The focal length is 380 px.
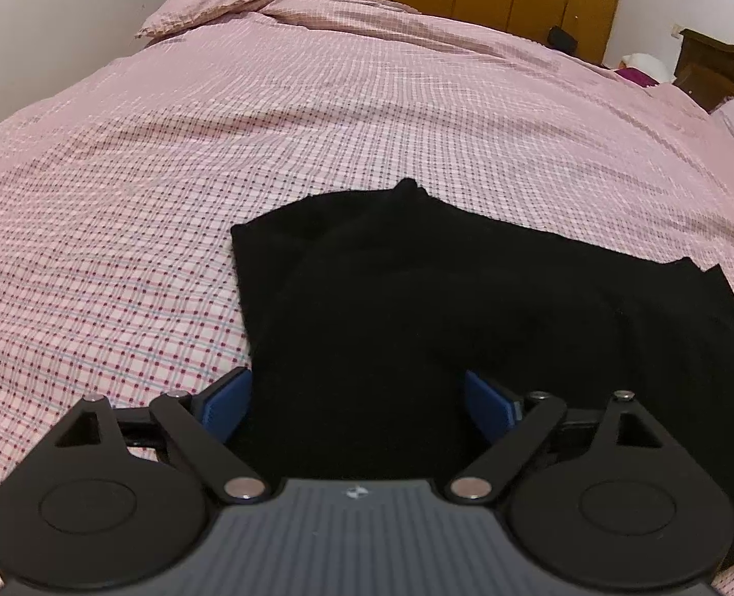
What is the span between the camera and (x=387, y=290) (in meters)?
0.18

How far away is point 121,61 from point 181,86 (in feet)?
1.27

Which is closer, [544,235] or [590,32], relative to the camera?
[544,235]

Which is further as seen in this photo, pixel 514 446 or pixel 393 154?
pixel 393 154

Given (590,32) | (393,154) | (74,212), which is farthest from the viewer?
(590,32)

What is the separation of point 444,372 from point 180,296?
139mm

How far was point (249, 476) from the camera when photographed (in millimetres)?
66

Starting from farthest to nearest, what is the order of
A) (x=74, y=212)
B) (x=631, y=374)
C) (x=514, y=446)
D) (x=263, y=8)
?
(x=263, y=8), (x=74, y=212), (x=631, y=374), (x=514, y=446)

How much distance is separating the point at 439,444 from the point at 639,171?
19.53 inches

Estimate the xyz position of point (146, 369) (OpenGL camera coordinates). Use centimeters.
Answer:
(-10.4, -3.4, -16.0)

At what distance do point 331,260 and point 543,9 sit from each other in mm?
3051

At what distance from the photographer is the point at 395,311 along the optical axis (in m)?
0.18

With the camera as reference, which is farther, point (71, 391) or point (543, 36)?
point (543, 36)

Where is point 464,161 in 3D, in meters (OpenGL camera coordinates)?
(0.090, 0.125, -0.333)

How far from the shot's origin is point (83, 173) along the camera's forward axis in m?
0.26

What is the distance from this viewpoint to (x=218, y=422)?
111 millimetres

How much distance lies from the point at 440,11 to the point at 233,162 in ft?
9.07

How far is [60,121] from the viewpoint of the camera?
1.147 feet

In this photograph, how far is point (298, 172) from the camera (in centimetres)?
28.3

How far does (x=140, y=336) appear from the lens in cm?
17.1

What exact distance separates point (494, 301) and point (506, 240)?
0.237ft

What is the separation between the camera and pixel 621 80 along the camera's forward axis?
1.04 m

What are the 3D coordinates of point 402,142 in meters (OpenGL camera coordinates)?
(0.034, 0.146, -0.344)
